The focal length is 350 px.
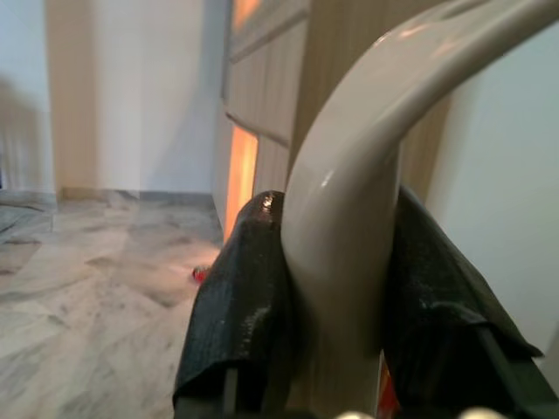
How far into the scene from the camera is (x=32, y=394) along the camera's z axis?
38.62 inches

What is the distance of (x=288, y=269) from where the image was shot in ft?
0.210

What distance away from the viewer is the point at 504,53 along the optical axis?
0.069 metres

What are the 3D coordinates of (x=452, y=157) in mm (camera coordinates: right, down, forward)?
(457, -127, 934)

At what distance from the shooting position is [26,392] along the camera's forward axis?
0.988 meters

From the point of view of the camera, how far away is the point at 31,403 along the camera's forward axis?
954mm

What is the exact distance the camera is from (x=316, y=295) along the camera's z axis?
0.209 feet

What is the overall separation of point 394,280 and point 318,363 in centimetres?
2.4

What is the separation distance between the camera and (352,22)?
2.697 ft

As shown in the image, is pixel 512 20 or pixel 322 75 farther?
pixel 322 75

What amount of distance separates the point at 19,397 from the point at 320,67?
3.878ft

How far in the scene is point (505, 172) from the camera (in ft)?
2.621

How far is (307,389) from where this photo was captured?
75 millimetres

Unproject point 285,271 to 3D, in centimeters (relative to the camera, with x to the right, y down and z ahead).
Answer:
(0.1, 1.2, 6.4)

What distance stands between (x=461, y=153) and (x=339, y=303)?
0.972m

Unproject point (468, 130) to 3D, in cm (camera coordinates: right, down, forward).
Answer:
(47.4, -19.0, 88.8)

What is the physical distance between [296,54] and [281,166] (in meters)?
0.280

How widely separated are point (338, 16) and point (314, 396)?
2.919ft

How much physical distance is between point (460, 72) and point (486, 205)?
88.9cm

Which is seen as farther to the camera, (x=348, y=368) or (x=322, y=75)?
(x=322, y=75)
